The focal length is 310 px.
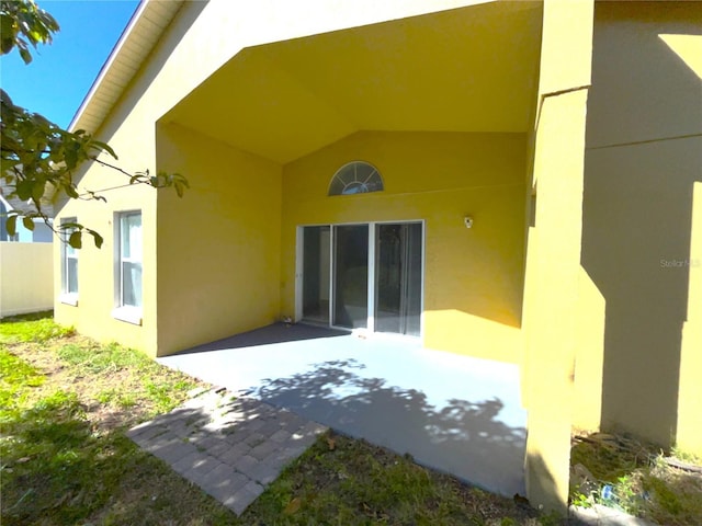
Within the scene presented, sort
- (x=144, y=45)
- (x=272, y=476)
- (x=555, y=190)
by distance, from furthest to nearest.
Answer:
1. (x=144, y=45)
2. (x=272, y=476)
3. (x=555, y=190)

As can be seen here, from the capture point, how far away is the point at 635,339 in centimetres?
300

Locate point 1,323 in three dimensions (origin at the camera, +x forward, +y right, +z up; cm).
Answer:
(777, -886, -154)

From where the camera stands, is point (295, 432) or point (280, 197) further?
point (280, 197)

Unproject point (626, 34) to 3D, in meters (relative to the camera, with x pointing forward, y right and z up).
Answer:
(3.04, 2.74, 2.27)

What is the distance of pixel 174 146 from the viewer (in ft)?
17.3

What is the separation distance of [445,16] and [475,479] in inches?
165

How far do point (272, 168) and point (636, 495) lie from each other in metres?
7.60

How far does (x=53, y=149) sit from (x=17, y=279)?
11071mm

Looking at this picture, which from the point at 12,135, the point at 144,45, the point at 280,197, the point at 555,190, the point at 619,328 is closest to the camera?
the point at 12,135

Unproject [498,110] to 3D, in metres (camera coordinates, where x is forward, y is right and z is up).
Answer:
(4.39, 2.11, 2.19)

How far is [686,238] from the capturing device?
111 inches

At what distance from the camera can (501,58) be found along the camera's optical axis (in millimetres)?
3359

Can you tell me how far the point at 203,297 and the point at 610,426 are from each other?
20.1ft

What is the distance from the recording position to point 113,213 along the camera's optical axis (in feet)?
19.6

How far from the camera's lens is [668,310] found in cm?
288

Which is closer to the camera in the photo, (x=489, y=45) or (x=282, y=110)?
(x=489, y=45)

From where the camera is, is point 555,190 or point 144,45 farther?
point 144,45

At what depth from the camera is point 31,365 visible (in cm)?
507

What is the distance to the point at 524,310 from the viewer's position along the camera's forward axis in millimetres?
3848

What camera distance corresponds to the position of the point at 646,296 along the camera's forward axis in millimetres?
2949

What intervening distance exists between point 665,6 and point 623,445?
13.8 feet

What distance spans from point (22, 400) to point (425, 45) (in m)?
6.51
